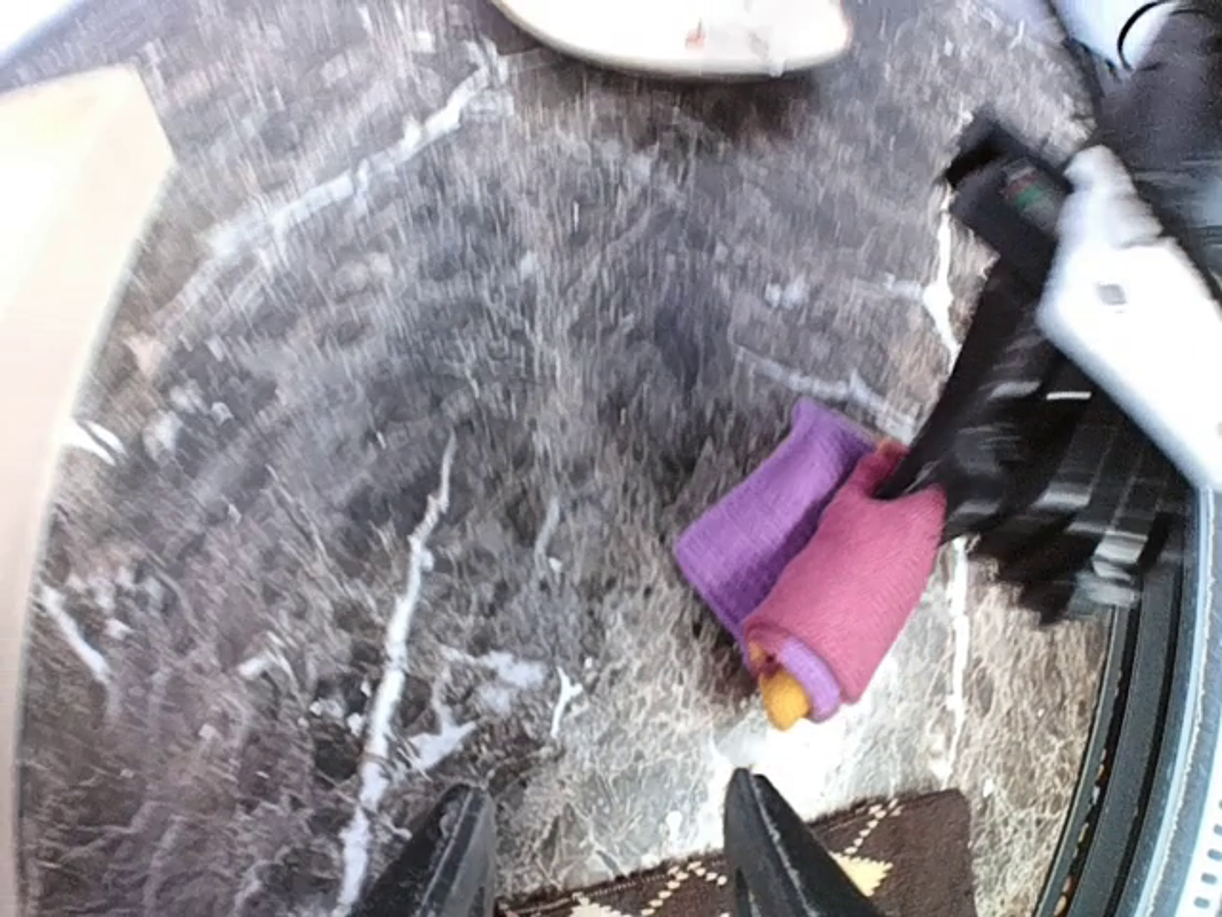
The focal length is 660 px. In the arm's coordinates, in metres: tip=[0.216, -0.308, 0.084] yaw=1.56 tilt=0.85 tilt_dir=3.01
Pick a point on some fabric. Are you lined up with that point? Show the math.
Fabric: at (842, 600)
Spot straight below the gripper: (571, 778)
Offset right in the picture ≈ 0.061 m
Offset up in the picture ≈ 0.039 m
Picture right, in the arm's axes = (cos(yaw), sin(yaw)) = (cos(1.56), sin(1.56)) = (0.011, 1.000)
Picture up, in the arm's axes = (-sin(yaw), cos(yaw)) = (-1.000, 0.011)
Move = offset right × picture right + offset up × picture up = 0.061 × (0.011, 1.000) + 0.039 × (-1.000, 0.011) = (-0.038, 0.061) m
Target = tip + move = (0.216, -0.308) + (-0.038, 0.061) = (0.178, -0.247) m
Distance to move = √((-0.038)² + 0.061²) = 0.072 m
Lined up (within 0.02 m)? 0.072 ≥ 0.02, so no
